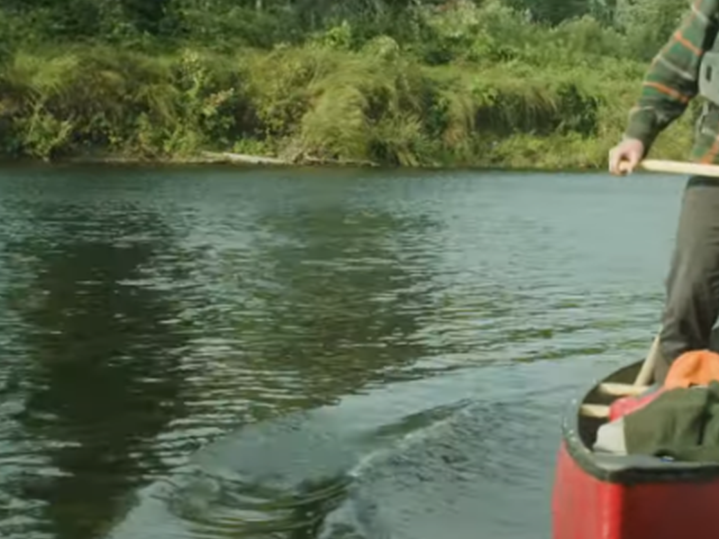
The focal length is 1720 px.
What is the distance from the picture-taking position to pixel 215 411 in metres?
8.77

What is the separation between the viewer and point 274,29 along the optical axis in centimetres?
4287

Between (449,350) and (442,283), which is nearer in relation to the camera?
(449,350)

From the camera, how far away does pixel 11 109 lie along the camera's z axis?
1418 inches

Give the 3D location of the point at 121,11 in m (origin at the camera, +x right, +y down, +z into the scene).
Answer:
(-5.49, -6.03, 41.23)

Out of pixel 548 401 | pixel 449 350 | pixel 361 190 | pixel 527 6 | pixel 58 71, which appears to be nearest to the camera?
pixel 548 401

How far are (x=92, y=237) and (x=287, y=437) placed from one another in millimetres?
11357

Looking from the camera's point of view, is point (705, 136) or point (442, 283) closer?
point (705, 136)

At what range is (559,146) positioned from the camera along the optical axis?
39680 millimetres

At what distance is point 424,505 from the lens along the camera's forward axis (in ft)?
22.4

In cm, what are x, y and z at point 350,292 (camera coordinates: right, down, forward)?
(-7, 19, 1421)

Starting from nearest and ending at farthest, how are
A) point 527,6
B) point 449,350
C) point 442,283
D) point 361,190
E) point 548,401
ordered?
point 548,401, point 449,350, point 442,283, point 361,190, point 527,6

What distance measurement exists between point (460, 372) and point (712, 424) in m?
5.06

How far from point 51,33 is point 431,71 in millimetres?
8634

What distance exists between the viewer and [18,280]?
14.9 metres

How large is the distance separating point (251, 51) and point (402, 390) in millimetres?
31364

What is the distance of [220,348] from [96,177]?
66.3 feet

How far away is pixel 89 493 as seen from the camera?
7.01 m

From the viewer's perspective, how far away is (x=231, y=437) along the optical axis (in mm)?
8128

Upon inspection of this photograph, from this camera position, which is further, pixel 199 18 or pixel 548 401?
pixel 199 18

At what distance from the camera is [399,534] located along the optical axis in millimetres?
6385

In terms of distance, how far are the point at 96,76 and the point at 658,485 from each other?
3292cm

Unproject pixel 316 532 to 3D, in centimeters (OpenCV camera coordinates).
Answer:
(-15, 96, 642)
